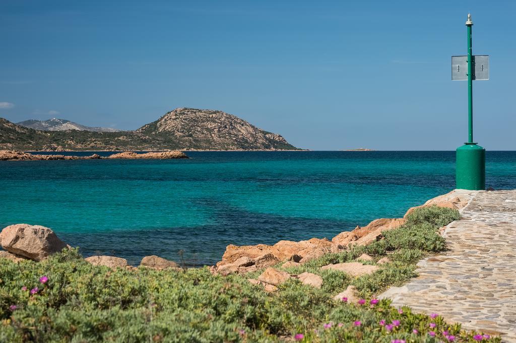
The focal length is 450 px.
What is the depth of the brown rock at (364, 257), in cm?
929.7
